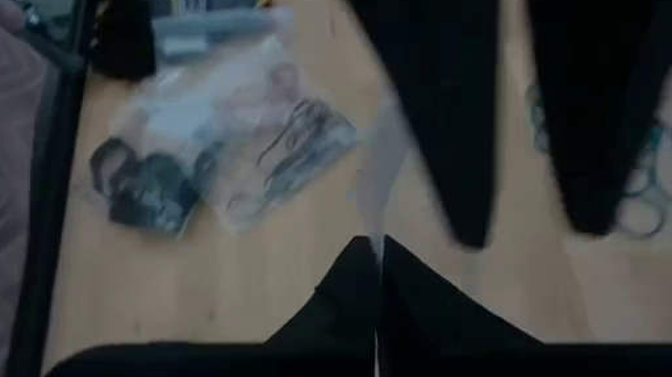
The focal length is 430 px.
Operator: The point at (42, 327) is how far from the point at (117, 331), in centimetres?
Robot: 7.4 cm.
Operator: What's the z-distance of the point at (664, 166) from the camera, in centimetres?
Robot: 36.5 cm.
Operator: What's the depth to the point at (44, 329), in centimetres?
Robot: 39.6 cm.
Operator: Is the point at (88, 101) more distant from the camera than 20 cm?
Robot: Yes.
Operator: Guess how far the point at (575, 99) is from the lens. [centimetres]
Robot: 10.6 cm.
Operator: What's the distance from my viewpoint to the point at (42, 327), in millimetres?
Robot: 395 mm.
